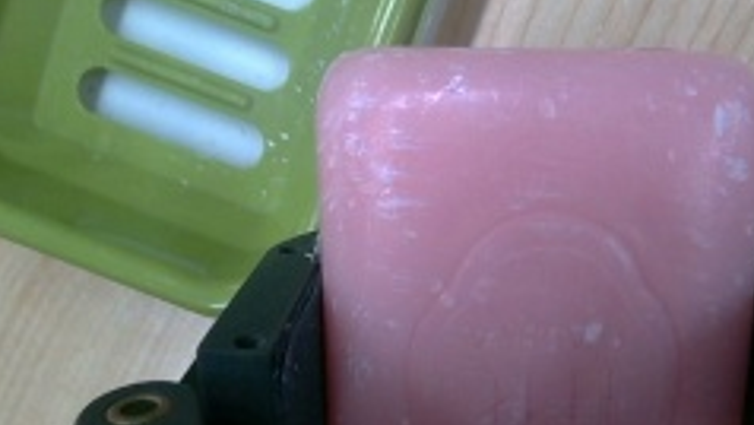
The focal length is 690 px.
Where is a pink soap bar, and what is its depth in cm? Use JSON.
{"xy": [543, 176], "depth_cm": 6.5}
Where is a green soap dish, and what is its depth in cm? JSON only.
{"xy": [112, 26], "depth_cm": 14.3}
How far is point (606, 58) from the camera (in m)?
0.067
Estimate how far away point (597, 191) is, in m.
0.065
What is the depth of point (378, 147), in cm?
6.5
